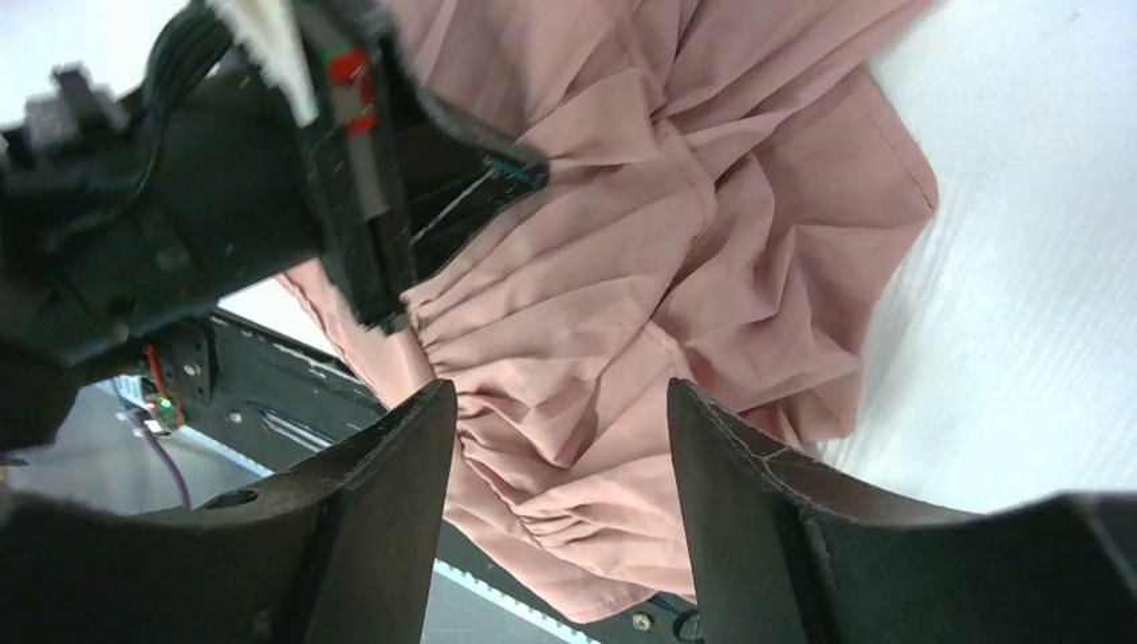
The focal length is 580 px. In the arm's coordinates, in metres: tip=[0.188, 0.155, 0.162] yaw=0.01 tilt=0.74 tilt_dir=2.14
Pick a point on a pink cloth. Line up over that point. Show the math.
Pink cloth: pixel (700, 254)
Spot straight below the gripper: (662, 309)
Offset right in the image ≈ 0.009 m
Offset up in the image ≈ 0.020 m
Image right, in the arm's axes = (cos(yaw), sin(yaw)) = (cos(0.01), sin(0.01)) = (1.000, 0.010)
Image up, in the arm's axes = (-sin(yaw), cos(yaw)) = (-0.010, 1.000)
Move = offset right × image right + offset up × image up = 0.009 × (1.000, 0.010) + 0.020 × (-0.010, 1.000) = (0.009, 0.020) m
Target = tip + move = (0.188, 0.155) + (0.009, 0.020) = (0.197, 0.175) m
Length of the move = √(0.009² + 0.020²) = 0.022 m
Lined up before the move (within 0.02 m)? 0.022 ≥ 0.02, so no
